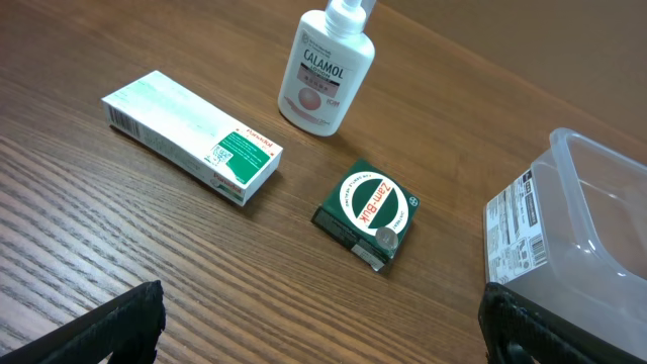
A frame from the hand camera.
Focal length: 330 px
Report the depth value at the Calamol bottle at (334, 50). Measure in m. The Calamol bottle at (334, 50) sits about 0.239 m away.
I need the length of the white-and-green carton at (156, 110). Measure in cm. Estimated 12.2 cm.
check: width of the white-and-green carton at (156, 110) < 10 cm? yes
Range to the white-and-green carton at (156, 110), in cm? The camera is 23.2 cm from the white-and-green carton at (156, 110).
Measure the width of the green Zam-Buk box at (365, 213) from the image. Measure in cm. 6.1 cm wide.
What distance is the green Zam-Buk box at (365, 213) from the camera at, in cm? It's roughly 24.0 cm from the lens.
